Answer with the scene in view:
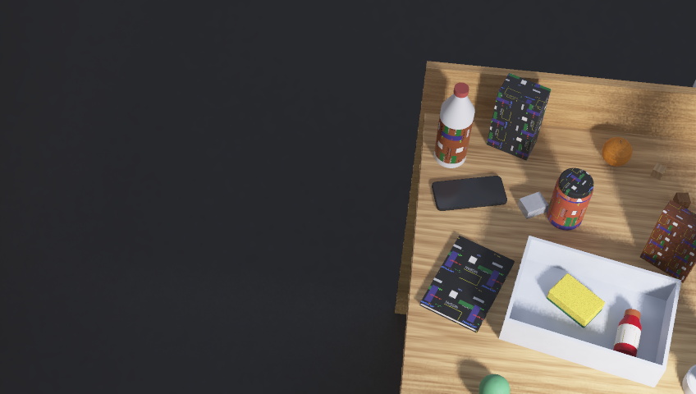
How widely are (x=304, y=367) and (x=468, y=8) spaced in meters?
1.59

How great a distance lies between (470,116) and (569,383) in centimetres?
56.4

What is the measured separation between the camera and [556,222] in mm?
2065

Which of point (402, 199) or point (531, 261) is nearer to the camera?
point (531, 261)

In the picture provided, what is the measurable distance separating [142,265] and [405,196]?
861mm

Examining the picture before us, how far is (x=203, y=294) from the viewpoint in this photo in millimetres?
3036

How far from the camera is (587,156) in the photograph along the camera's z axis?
219.4 cm

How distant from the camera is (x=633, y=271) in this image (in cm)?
194.7

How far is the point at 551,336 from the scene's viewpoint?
1859 millimetres

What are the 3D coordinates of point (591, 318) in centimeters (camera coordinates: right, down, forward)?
(46.8, 23.3, 193.5)

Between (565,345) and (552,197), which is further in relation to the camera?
(552,197)

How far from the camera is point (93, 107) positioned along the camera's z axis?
11.318 feet

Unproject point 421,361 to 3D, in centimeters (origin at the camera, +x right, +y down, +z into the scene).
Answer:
(13.9, 31.1, 189.9)

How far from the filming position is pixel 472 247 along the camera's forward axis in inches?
80.19

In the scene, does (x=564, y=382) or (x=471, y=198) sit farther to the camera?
(x=471, y=198)

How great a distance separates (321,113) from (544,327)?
167.5cm

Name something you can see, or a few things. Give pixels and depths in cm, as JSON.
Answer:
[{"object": "block", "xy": [682, 199], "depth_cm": 210.1}, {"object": "bottle", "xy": [629, 333], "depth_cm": 189.3}]

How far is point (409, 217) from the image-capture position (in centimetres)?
259.9
